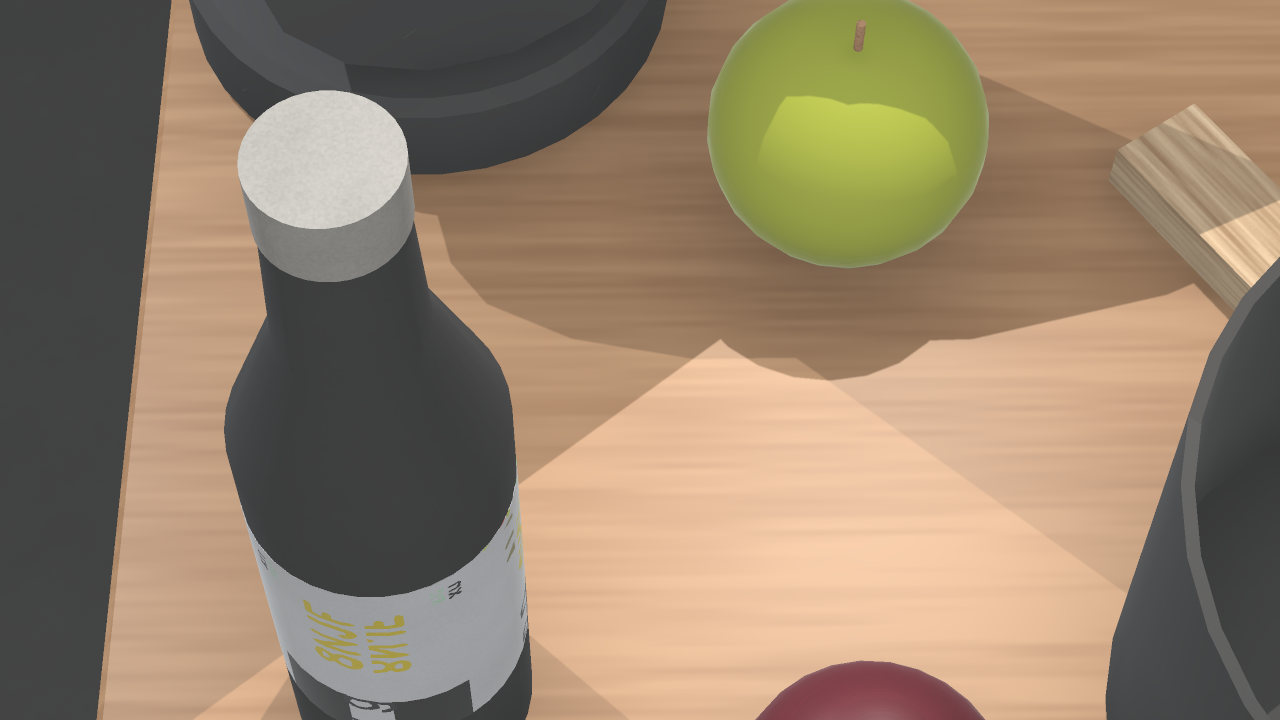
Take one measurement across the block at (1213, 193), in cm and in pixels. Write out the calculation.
Real span ≈ 3.3 cm
Endpoints: (1166, 239), (1250, 159)
Span in the image = √((1250 - 1166)² + (239 - 159)²) = 116 px
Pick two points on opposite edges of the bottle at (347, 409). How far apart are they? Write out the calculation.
Real span ≈ 5.8 cm
Endpoints: (225, 419), (510, 398)
Span in the image = √((510 - 225)² + (419 - 398)²) = 286 px
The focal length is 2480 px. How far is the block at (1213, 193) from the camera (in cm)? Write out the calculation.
Depth = focal length · real span / span in the image = 2480 · 3.3 / 116 = 70.6 cm
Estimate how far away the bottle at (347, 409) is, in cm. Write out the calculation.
Depth = focal length · real span / span in the image = 2480 · 5.8 / 286 = 50.3 cm
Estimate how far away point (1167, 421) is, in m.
0.677
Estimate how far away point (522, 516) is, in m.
0.661
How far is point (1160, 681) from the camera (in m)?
0.564
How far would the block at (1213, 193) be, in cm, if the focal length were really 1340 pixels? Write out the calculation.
Depth = focal length · real span / span in the image = 1340 · 3.3 / 116 = 38.1 cm
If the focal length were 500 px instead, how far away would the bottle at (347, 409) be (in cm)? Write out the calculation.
Depth = focal length · real span / span in the image = 500 · 5.8 / 286 = 10.1 cm
